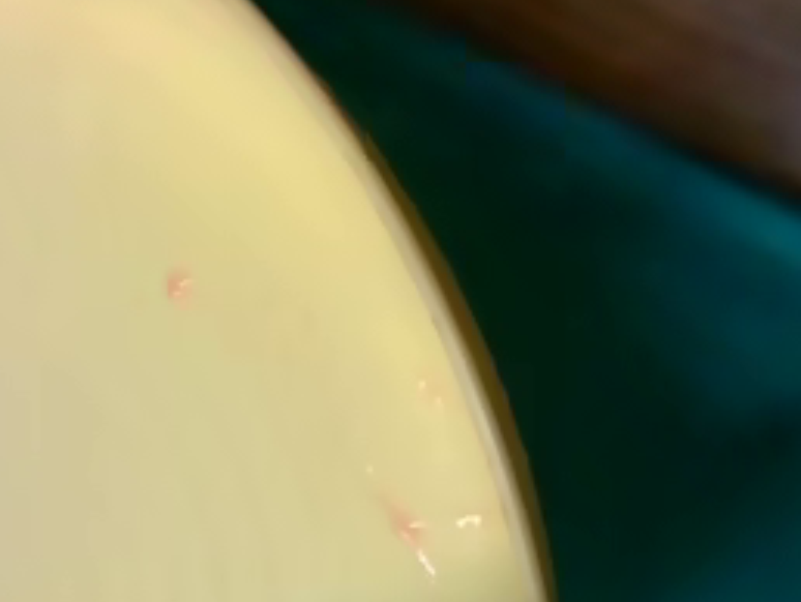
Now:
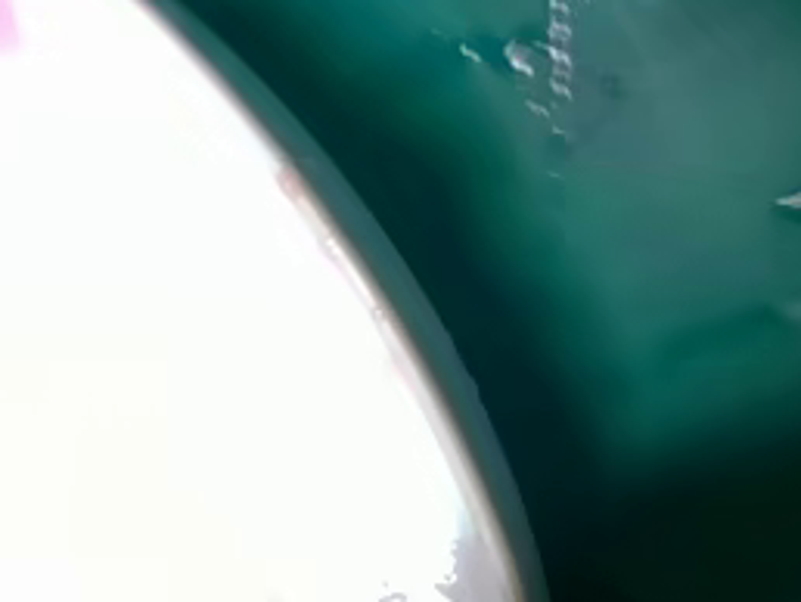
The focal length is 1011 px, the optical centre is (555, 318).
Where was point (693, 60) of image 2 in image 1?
out of view
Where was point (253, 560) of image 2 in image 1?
out of view
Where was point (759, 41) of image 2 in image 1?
out of view
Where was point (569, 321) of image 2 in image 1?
out of view
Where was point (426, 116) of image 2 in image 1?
out of view
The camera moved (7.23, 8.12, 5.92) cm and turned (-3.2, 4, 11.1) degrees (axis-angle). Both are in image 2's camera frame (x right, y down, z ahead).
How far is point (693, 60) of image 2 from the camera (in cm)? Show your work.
Match in image 1: out of view, so can't triangulate
Depth by eye ~ 8.0 cm
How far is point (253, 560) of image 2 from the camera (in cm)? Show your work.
Match in image 1: out of view, so can't triangulate
Depth by eye ~ 10.8 cm
